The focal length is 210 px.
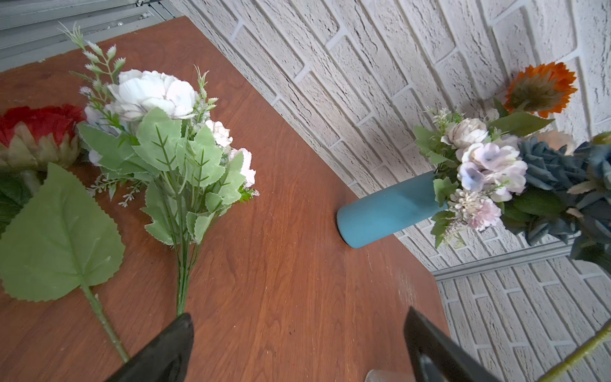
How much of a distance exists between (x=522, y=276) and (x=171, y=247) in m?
1.04

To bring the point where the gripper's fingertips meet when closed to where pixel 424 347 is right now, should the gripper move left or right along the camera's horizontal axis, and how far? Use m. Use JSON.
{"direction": "right", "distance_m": 0.046}

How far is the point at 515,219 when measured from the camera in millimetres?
330

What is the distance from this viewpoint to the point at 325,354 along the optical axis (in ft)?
1.08

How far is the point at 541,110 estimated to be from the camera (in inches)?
15.47

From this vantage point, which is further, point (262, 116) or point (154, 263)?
point (262, 116)

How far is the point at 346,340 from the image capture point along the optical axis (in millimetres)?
375

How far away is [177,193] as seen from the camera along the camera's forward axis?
217 millimetres

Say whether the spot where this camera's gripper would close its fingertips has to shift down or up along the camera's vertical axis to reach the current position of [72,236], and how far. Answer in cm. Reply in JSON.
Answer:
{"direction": "up", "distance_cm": 2.5}

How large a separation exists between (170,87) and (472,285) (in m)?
1.07

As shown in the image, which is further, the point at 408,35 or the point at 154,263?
the point at 408,35

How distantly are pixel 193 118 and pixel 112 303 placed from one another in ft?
0.57

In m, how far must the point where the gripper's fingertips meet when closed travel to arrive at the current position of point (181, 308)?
0.16

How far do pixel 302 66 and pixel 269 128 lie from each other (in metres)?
0.15

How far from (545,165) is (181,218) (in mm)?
454

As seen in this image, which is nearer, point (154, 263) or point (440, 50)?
point (154, 263)

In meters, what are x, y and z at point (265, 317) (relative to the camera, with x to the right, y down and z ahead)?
(-0.046, 0.147, 0.285)

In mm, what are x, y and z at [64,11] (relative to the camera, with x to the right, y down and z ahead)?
(-332, -248, 302)

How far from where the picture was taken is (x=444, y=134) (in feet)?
1.12

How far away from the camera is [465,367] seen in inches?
2.46

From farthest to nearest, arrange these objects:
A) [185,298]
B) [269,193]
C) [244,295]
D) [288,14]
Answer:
[288,14] → [269,193] → [244,295] → [185,298]

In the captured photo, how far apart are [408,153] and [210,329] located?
1.877 ft

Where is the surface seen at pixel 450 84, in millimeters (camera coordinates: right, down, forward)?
(317, -226, 452)

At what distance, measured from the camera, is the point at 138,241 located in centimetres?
22.0

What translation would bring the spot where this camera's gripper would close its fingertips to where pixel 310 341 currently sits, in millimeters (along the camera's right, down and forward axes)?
(16, 148, 227)

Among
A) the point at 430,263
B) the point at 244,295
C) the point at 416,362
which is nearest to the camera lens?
the point at 416,362

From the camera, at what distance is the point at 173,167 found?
209mm
